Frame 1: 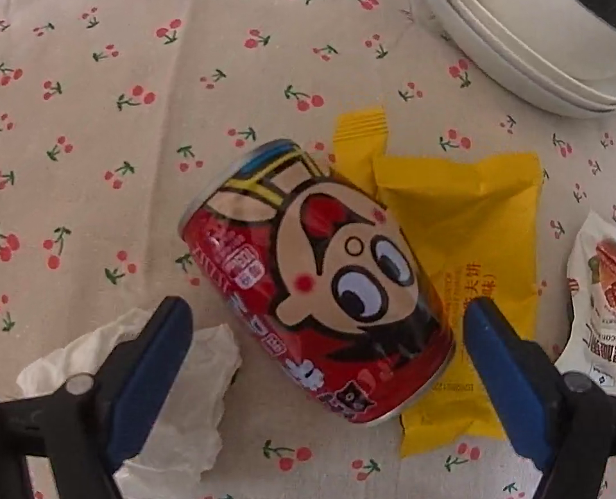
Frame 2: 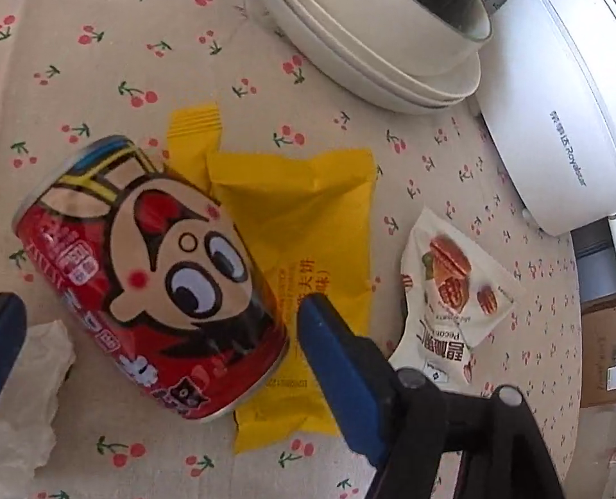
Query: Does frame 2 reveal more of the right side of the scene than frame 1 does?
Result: yes
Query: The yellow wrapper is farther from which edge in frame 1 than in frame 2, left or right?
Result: left
